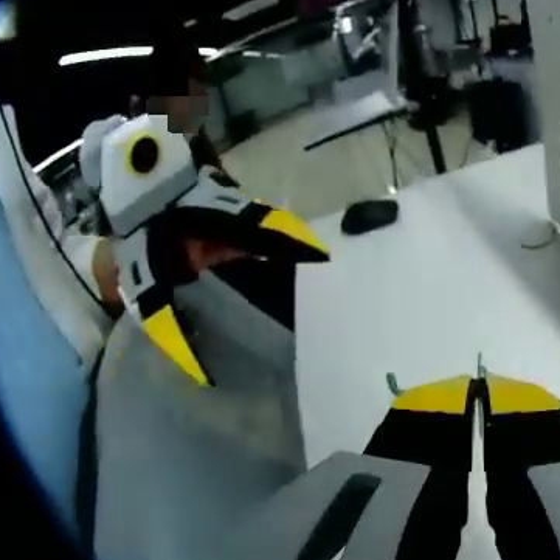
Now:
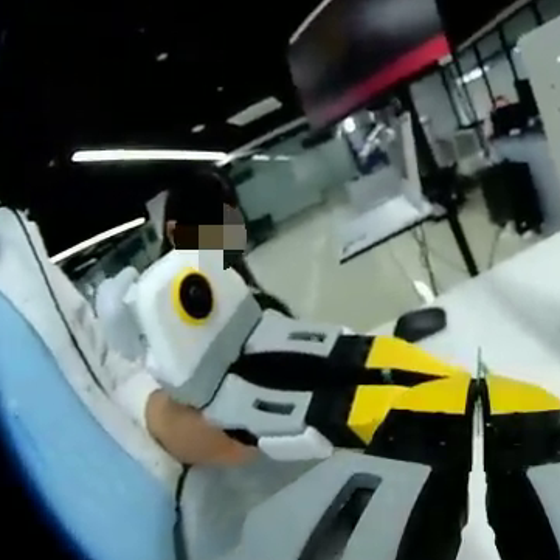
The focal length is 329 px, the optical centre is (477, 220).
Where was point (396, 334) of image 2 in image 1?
[344, 223]
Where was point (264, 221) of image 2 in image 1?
[248, 116]
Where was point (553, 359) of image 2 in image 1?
[500, 268]
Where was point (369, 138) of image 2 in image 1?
[365, 41]
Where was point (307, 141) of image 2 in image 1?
[301, 40]
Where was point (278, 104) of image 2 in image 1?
[275, 0]
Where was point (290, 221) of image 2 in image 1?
[275, 118]
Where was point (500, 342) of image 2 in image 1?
[448, 242]
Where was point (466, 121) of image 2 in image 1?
[466, 37]
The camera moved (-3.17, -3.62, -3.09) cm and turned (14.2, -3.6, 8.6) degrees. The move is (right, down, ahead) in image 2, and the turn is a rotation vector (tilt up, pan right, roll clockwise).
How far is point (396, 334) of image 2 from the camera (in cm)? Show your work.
Same point in image 1: (344, 223)
Lens distortion: too large to triangulate
Estimated depth ≈ 50.4 cm
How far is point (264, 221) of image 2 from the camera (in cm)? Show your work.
Same point in image 1: (248, 116)
Lens distortion: too large to triangulate
Estimated depth ≈ 466.1 cm
